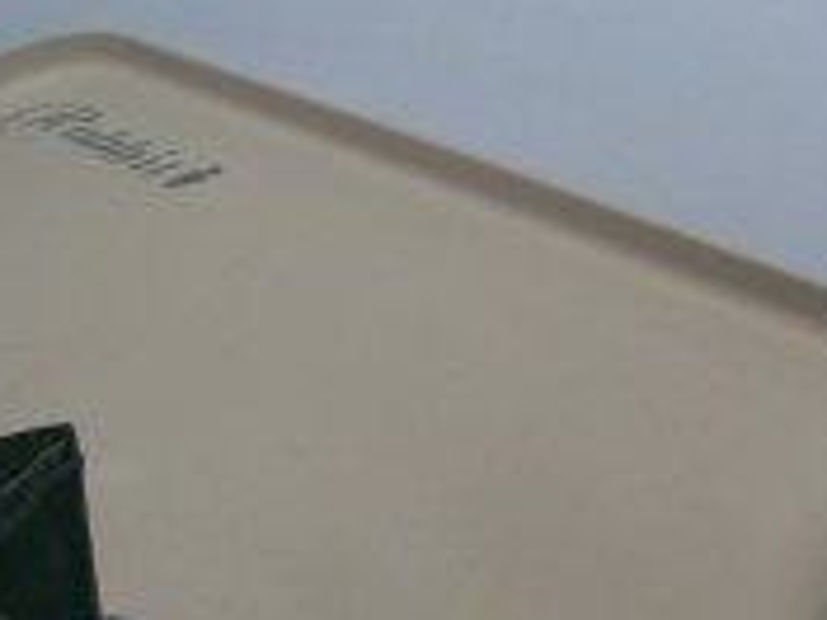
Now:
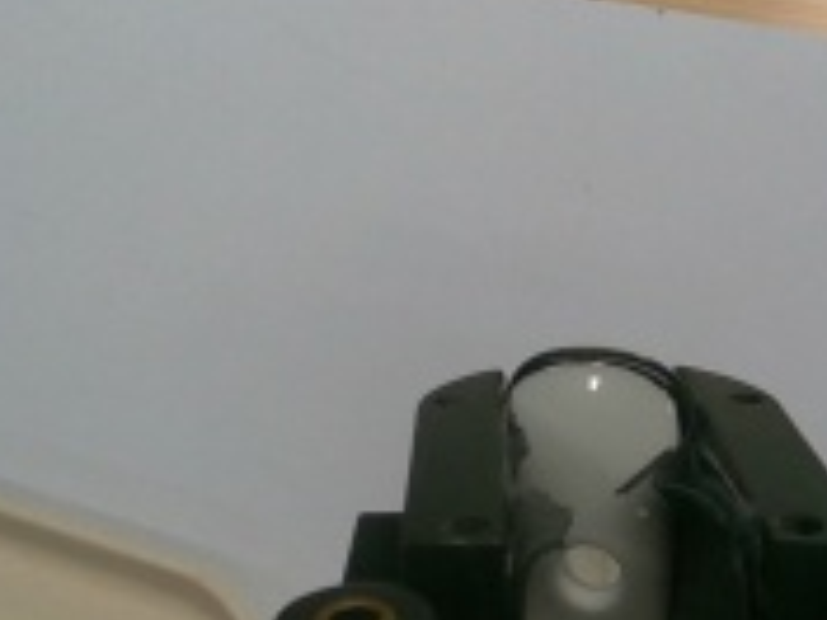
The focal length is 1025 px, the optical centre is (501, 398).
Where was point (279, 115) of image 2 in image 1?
out of view
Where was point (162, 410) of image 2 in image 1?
[814, 236]
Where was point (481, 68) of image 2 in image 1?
out of view
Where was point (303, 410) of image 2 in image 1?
out of view
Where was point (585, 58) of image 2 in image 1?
out of view
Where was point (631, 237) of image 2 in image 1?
out of view
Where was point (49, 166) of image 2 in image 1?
[691, 82]
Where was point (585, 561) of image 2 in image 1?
out of view
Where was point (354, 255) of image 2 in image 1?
out of view
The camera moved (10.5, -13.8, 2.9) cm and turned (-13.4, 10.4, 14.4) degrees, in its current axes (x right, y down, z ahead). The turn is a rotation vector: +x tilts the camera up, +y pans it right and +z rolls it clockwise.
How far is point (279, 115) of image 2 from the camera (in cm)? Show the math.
Same point in image 1: out of view, so can't triangulate
Estimated depth ≈ 32.9 cm
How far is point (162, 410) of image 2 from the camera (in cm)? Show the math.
Same point in image 1: (814, 236)
Lens distortion: small
Corrected for the turn = (814, 236) rotated by (13.4, -10.4, -14.4) degrees = (554, -66)
Shift in y = -66 − 410 = -476 px
Pixels from centre = -66 − 398 = -464 px
Depth = (focal length × move down − pixels from centre × move ahead) ÷ shift = (1025 × (-13.8) − (-464) × 2.9) ÷ (-476) = (-14145 − (-1345.6)) ÷ (-476) = -12799.4 ÷ (-476) = 26.9 cm
